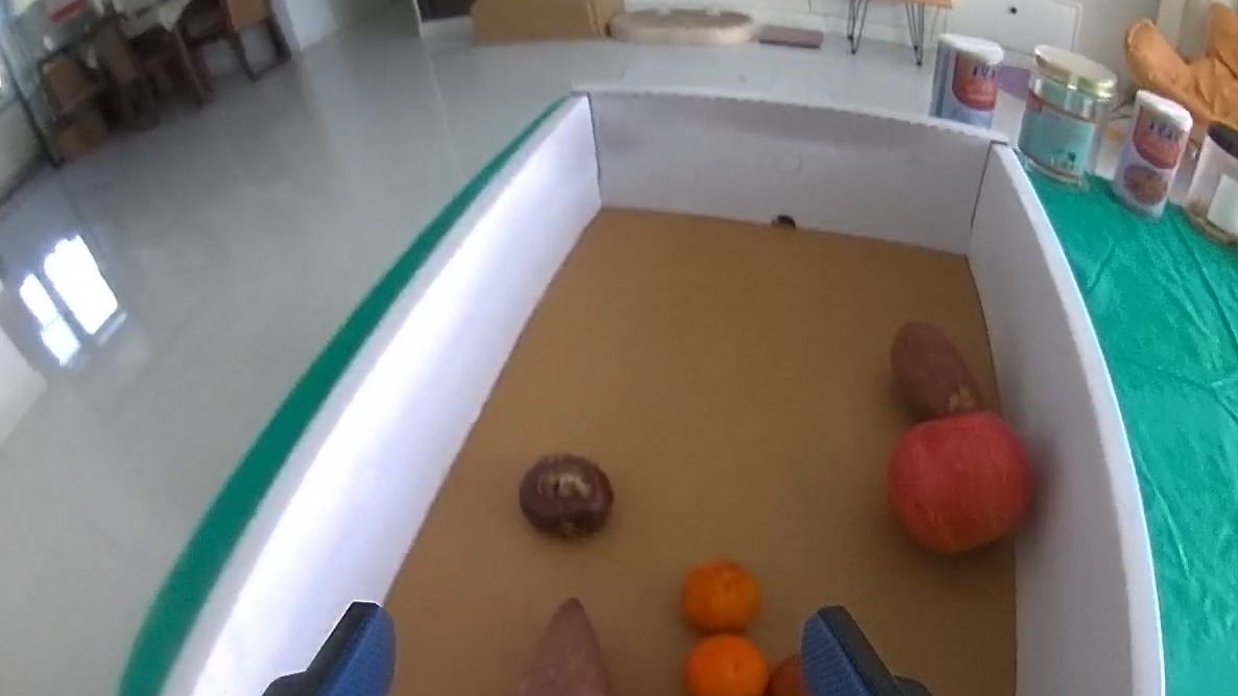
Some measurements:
<question>Suppose something hits the dark round fruit @ column 566, row 494 on the side next to the red apple @ column 957, row 480. Does the dark round fruit @ column 566, row 494 move left or right in the image?</question>
<answer>left</answer>
<question>From the camera's view, is the claim 'the dark round fruit @ column 566, row 494 is not right of the reddish-brown fruit @ column 787, row 692' mistaken?</question>
<answer>no</answer>
